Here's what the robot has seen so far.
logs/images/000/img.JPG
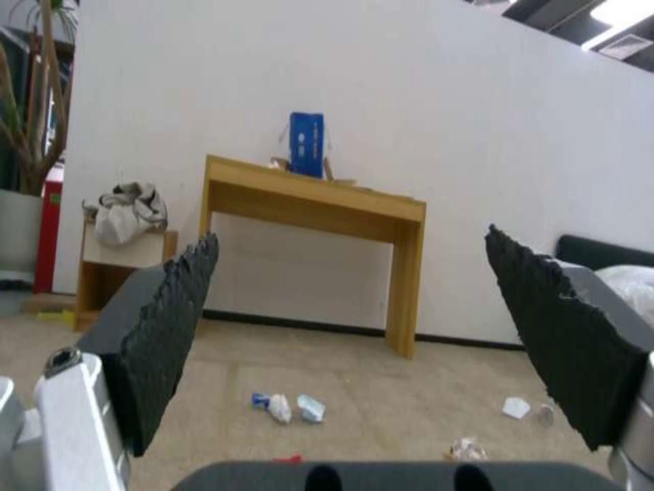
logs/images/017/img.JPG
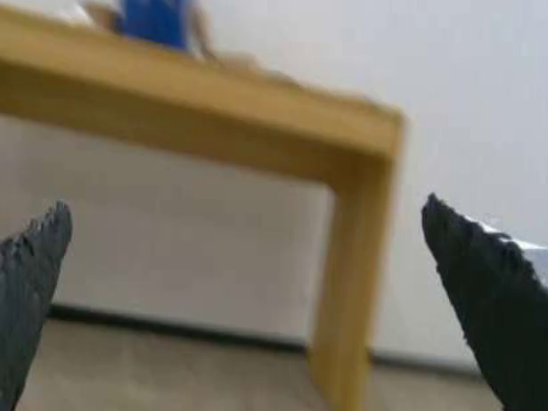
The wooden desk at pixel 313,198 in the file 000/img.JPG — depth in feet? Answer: approximately 6.6 feet
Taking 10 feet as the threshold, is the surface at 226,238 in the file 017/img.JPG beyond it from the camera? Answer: no
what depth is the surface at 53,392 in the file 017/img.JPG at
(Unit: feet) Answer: approximately 3.8 feet
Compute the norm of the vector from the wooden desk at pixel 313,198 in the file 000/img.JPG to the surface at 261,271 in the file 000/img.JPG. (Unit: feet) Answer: approximately 2.0 feet
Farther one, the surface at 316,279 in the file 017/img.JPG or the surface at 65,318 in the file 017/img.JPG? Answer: the surface at 316,279 in the file 017/img.JPG
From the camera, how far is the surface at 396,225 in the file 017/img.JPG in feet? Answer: approximately 6.2 feet
